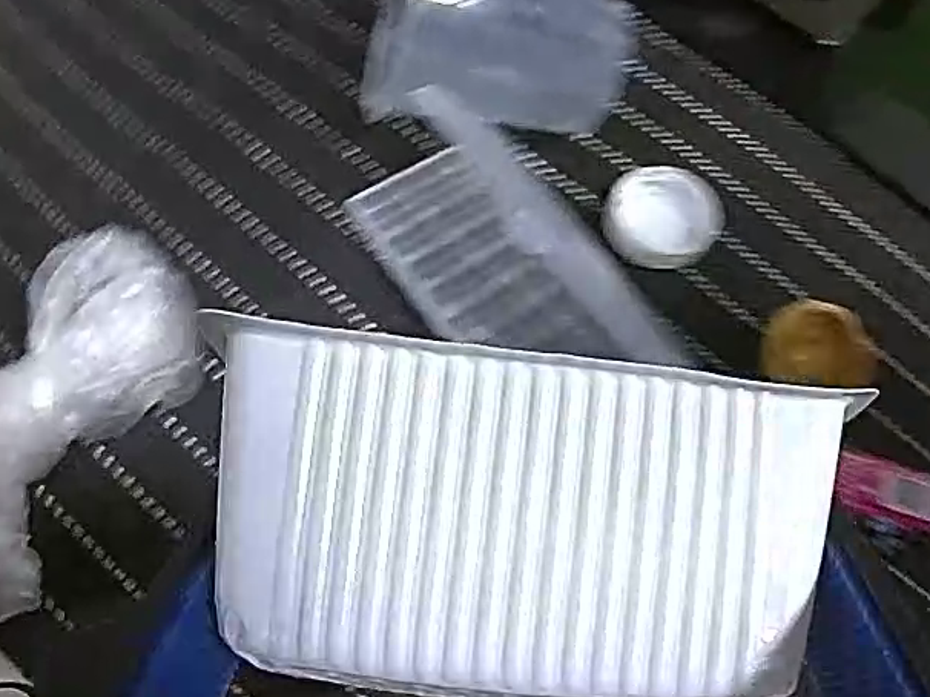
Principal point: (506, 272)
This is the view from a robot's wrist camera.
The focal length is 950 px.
Give three numbers, x, y, z, in cm: the position of the pink wrapper relative to the camera, with axes x right, y down, z forward.
(10.5, 5.9, 24.3)
Relative to the camera, where is the brown shell? Axes are x right, y down, z forward; units are cm.
(9.0, 1.7, 27.7)
